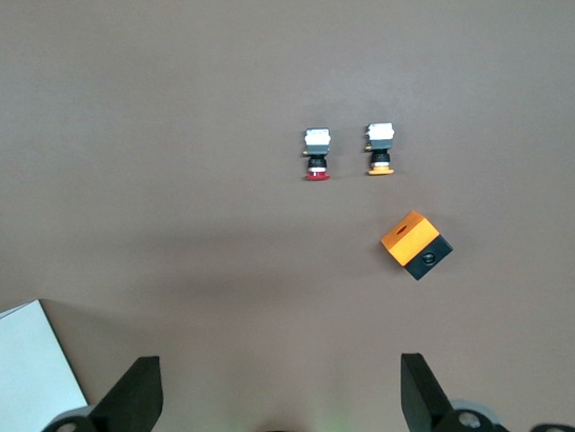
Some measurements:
Is the gap between the camera and the point at x=395, y=359 smaller than 0.9 meters? True or false? -> True.
I'd like the distance from the camera to the point at x=280, y=34. -> The distance between the lens and the point at x=280, y=34 is 0.617 meters.
Is the separation between the point at x=190, y=431 and the camera under 0.4 meters? True or false? -> False.
Looking at this photo, what's the depth of the point at x=522, y=358? -> Relative to the camera, the point at x=522, y=358 sits at a depth of 0.677 meters.
What's the z-distance of the point at x=394, y=24 from the camera? -> The photo places the point at x=394, y=24 at a depth of 0.603 meters.
Can you tell how far the point at x=543, y=192 is from the camera? -> The point at x=543, y=192 sits 0.629 meters from the camera.
From this vantage point, how far off is the point at x=418, y=97? -> The distance from the camera to the point at x=418, y=97 is 0.619 meters.
The point at x=522, y=358 and the point at x=418, y=97: distance? -> Measured in 3D, the distance from the point at x=522, y=358 to the point at x=418, y=97 is 0.477 meters.
